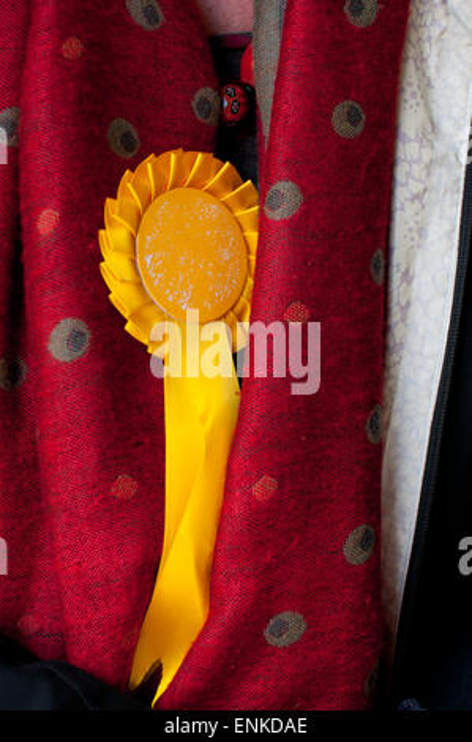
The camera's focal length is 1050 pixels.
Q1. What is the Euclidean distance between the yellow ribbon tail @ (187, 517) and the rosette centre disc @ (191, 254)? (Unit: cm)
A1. 10.4 centimeters.

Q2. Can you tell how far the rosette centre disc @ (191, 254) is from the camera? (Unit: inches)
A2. 16.6 inches.

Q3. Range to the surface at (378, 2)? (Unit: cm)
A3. 41.9 centimeters.

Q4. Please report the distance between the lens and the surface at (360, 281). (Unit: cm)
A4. 41.8 centimeters.

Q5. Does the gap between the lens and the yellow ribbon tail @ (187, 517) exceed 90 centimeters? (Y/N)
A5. N.

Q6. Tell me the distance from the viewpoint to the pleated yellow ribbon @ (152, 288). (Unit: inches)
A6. 16.2 inches.

